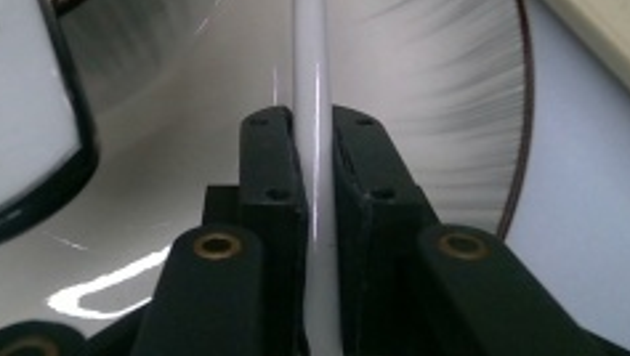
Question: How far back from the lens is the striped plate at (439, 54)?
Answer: About 12.7cm.

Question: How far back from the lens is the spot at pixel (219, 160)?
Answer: About 13.0cm.

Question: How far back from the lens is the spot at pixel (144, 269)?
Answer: About 12.3cm.

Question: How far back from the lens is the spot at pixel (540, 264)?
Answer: About 12.9cm.

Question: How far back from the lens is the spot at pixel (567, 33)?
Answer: About 14.5cm.

